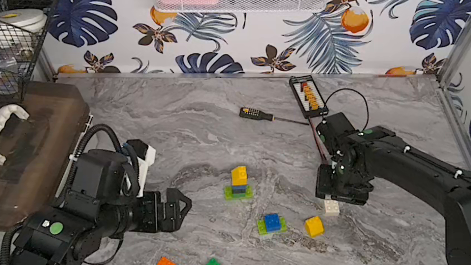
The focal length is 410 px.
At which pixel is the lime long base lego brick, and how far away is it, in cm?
(236, 191), 98.4 cm
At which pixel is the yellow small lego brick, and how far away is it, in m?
(240, 176), 0.917 m
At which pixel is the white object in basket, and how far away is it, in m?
(9, 29), 0.808 m
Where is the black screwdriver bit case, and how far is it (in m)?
(307, 93), 1.168 m
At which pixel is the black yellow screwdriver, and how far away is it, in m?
(257, 114), 1.115 m
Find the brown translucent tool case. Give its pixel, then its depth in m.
(6, 168), 0.833 m
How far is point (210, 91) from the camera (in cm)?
119.7
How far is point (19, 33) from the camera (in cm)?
81.6
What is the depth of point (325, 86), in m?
1.214
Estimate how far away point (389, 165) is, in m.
0.633
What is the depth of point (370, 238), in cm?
92.1
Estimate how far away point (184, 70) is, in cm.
126.5
